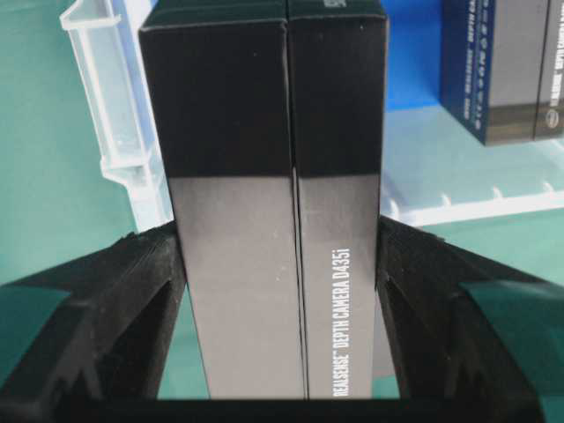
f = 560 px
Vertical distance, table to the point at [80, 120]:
0.0 cm
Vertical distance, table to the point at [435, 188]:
12.4 cm
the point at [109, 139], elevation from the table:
15.6 cm
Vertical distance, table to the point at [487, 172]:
11.8 cm
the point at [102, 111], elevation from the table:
15.6 cm
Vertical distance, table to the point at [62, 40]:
0.0 cm
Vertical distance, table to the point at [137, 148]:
15.8 cm
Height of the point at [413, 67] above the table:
2.1 cm
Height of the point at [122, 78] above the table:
15.7 cm
